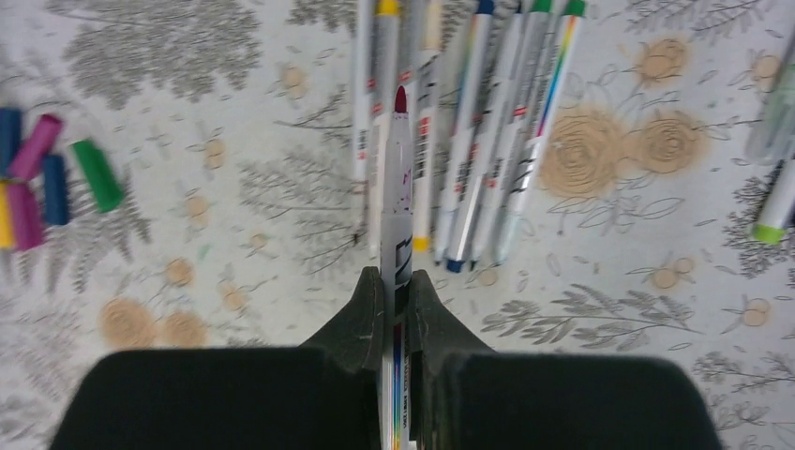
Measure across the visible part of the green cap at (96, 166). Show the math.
Physical span ≈ 4.2 cm
Opposite edges: (84, 139), (114, 208)
Apparent span = √((114 − 84)² + (208 − 139)²) = 75 px
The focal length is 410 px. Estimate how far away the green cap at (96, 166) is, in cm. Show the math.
Distance = focal length × physical span / apparent span = 410 × 4.2 / 75 = 23.0 cm
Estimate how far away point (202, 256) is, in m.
0.24
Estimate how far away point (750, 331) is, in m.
0.20
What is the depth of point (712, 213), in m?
0.20
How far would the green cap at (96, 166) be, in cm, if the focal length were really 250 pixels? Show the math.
Distance = focal length × physical span / apparent span = 250 × 4.2 / 75 = 14.0 cm
